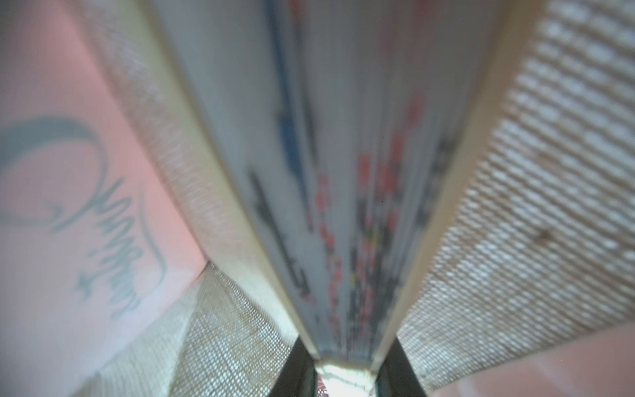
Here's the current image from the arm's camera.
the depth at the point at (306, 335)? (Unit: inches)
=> It's 4.6 in away.
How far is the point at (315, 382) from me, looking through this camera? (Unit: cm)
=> Roughly 7.9 cm.
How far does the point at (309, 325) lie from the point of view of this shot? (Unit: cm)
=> 11.5 cm.
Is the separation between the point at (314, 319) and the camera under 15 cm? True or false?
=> true
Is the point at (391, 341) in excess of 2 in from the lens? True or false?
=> true
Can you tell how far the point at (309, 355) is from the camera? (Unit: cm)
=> 7.3 cm from the camera.
